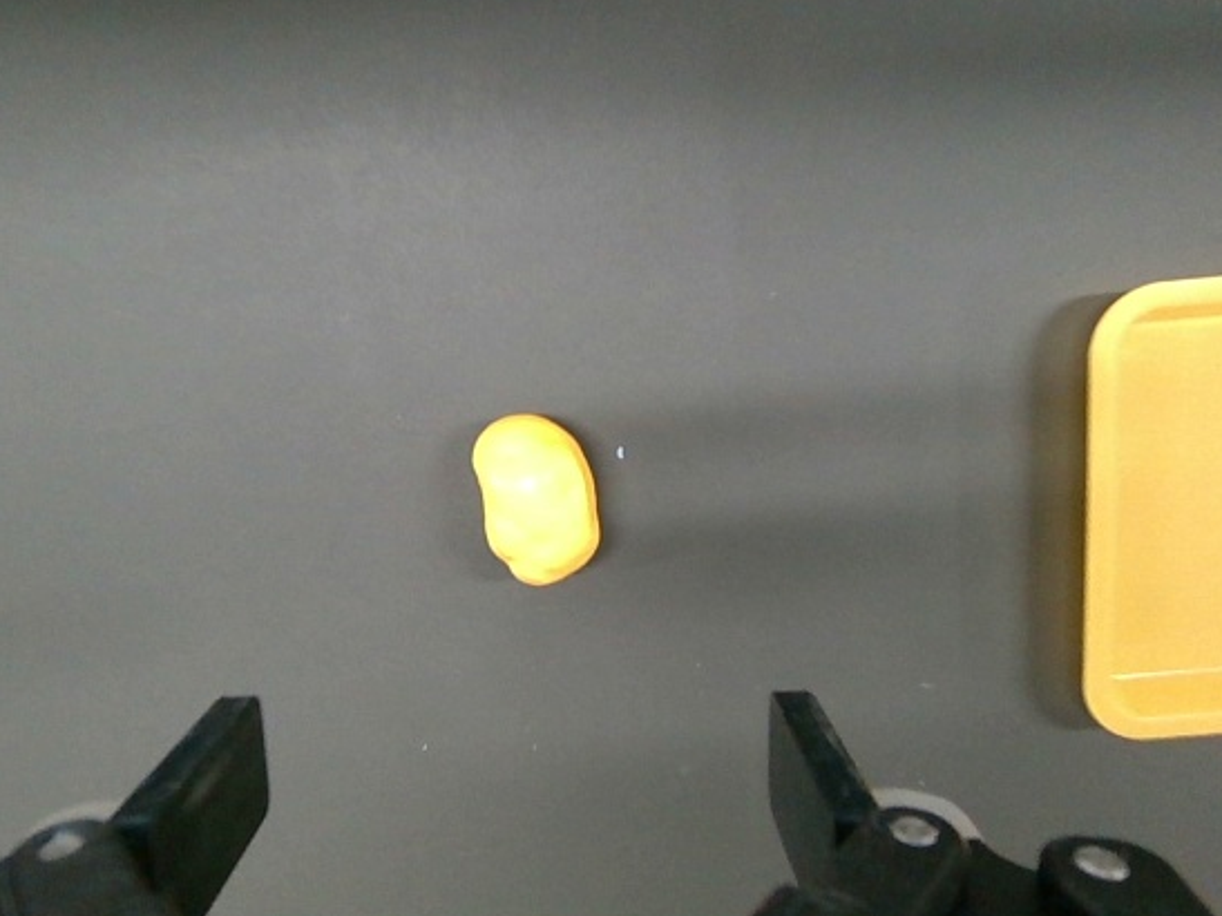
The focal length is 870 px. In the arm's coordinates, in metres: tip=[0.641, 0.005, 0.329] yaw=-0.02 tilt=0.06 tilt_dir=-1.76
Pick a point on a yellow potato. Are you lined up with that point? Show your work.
Yellow potato: at (530, 463)
Going straight down, the gripper lands at: (560, 460)
Gap right in the picture ≈ -0.015 m
Gap up in the picture ≈ 0.000 m
Picture right, in the arm's axes = (cos(yaw), sin(yaw)) = (cos(-0.02), sin(-0.02)) = (1.000, -0.020)
Picture up, in the arm's axes = (-sin(yaw), cos(yaw)) = (0.020, 1.000)
Move = gap right × picture right + gap up × picture up = -0.015 × (1.000, -0.020) + 0.000 × (0.020, 1.000) = (-0.015, 0.000) m
Goal = tip + move = (0.641, 0.005) + (-0.015, 0.000) = (0.626, 0.005) m
Length of the move = √((-0.015)² + 0.000²) = 0.015 m
Lined up (within 0.02 m)? 0.015 < 0.02, so yes
